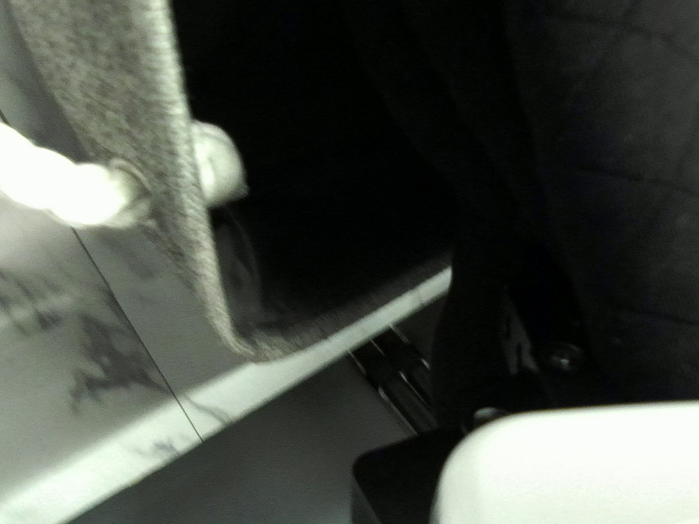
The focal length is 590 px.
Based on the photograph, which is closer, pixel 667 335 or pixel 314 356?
pixel 667 335

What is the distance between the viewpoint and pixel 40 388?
0.313 meters

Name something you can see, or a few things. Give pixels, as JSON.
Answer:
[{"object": "basket wall", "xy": [89, 66]}]

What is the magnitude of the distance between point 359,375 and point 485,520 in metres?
0.410

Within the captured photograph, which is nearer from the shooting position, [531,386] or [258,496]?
[531,386]

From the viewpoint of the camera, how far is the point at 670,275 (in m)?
0.092

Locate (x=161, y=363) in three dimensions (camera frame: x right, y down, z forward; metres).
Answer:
(-0.111, 0.060, 0.351)

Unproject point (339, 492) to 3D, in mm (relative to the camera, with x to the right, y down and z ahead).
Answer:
(-7, 167, 426)

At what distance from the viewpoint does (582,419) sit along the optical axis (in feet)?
0.255

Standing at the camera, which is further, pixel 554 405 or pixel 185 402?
pixel 185 402

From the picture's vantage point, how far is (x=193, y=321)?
345mm

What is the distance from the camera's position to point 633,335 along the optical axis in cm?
9.7

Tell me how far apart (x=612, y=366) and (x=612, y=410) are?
27 mm

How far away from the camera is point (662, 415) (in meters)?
0.077

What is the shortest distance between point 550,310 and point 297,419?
0.354 metres

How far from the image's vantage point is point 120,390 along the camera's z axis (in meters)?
0.346

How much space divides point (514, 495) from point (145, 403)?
0.334 metres

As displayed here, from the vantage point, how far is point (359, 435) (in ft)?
1.467
